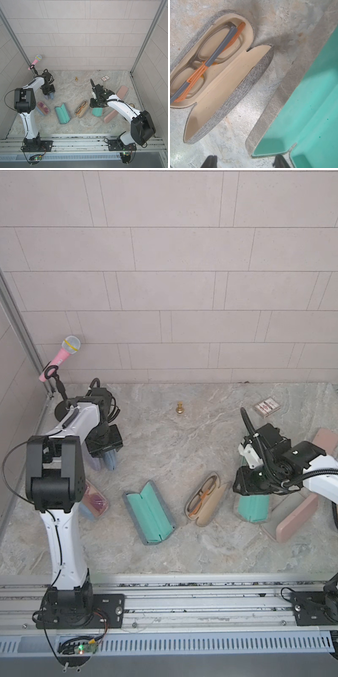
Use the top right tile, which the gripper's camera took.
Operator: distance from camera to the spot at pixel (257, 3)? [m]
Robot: Roughly 0.18 metres.
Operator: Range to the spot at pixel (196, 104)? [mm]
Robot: Roughly 237 millimetres.
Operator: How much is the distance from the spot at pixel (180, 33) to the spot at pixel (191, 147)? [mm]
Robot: Roughly 183 millimetres.
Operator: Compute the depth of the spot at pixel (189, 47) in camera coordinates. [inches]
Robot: Roughly 6 inches.
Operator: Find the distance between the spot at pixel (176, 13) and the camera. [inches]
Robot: Roughly 9 inches.
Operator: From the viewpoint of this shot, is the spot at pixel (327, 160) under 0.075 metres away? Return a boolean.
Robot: False
